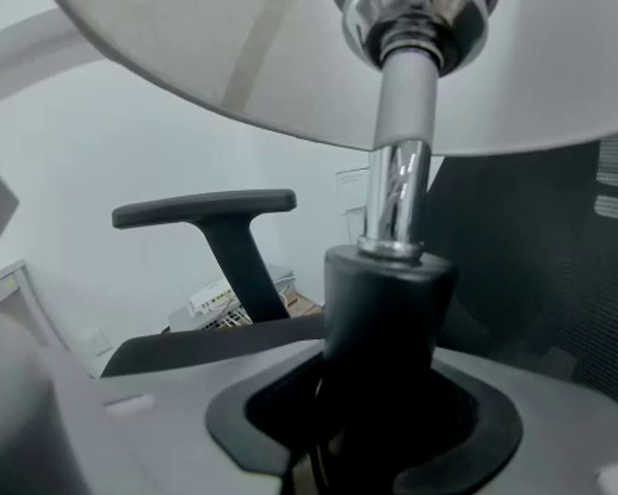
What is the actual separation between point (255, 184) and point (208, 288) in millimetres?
426

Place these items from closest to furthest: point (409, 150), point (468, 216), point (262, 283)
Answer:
1. point (409, 150)
2. point (468, 216)
3. point (262, 283)

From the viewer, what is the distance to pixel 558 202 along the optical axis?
97 mm

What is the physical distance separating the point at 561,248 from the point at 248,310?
37.0cm

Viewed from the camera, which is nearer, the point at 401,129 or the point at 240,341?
the point at 401,129

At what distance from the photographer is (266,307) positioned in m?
0.307

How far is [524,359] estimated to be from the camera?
0.120 m

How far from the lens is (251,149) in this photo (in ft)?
2.659

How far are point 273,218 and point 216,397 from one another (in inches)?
34.34

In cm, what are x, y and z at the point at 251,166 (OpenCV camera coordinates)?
(-23.7, -31.7, 82.9)

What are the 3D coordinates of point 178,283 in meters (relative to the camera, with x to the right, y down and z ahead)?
(-0.491, 0.134, 0.773)

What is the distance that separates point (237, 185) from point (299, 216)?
0.930ft

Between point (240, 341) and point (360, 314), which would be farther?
point (240, 341)

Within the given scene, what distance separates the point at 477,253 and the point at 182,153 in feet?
2.918

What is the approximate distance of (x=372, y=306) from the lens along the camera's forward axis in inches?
2.25

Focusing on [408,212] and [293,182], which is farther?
[293,182]

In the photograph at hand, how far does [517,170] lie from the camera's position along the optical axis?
0.135 m

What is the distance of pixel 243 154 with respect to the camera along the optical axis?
2.648ft

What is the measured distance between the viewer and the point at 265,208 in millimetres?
253

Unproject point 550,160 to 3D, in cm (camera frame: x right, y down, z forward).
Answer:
(21.3, -8.2, 10.3)

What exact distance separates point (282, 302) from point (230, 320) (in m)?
0.380

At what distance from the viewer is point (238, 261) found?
0.283 m

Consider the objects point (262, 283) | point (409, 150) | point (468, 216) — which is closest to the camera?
point (409, 150)
